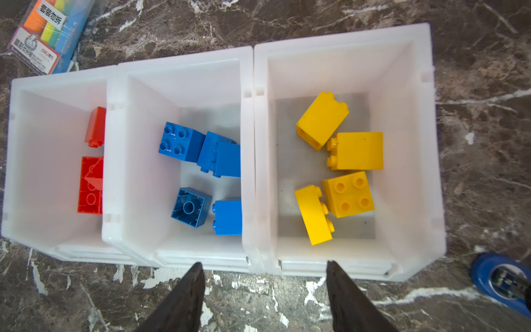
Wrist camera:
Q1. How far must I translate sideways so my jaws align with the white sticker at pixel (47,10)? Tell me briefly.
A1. Maybe 298 mm left.

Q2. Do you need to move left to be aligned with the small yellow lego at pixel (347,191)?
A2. No.

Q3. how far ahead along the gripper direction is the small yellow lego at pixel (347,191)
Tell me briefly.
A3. 72 mm in the pointing direction.

